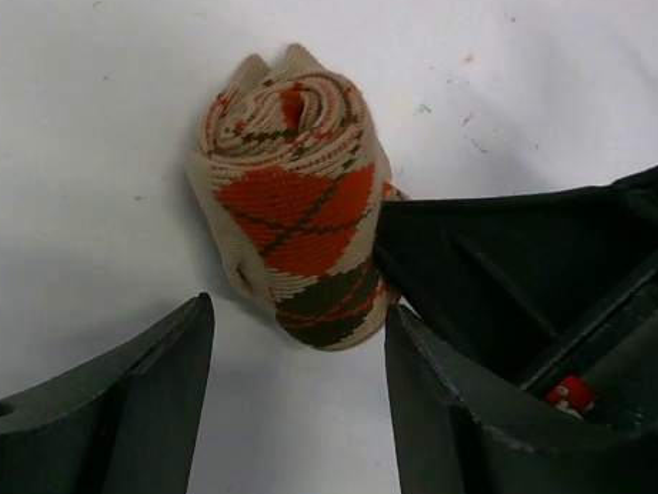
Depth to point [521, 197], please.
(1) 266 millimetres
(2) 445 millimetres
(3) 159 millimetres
(3) 159 millimetres
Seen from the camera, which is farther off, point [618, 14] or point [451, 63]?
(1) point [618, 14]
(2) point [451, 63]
(1) point [618, 14]
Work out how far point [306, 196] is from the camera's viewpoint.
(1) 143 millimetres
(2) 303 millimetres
(1) 143 millimetres
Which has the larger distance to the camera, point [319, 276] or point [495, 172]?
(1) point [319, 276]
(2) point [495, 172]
(2) point [495, 172]
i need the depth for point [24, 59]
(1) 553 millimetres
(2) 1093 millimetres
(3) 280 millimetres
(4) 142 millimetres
(4) 142 millimetres
